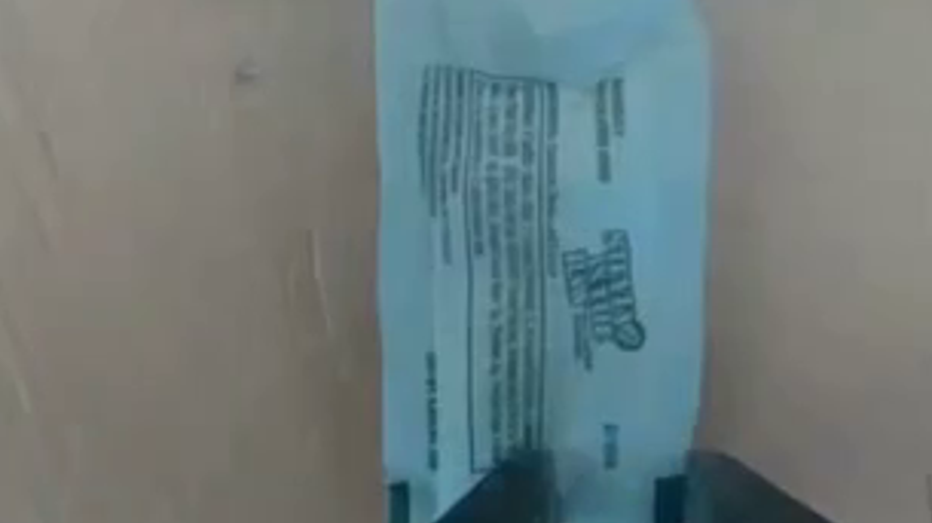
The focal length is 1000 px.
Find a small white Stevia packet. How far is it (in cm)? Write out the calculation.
Location: (545, 120)
Edges: (380, 244), (704, 244)
Span in pixels = 704 - 380 = 324 px
Physical span ≈ 3.1 cm
Distance from the camera = focal length * physical span / span in pixels = 1000 * 3.1 / 324 = 9.6 cm
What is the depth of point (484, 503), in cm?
8.7
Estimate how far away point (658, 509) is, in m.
0.10
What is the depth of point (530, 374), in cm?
9.9
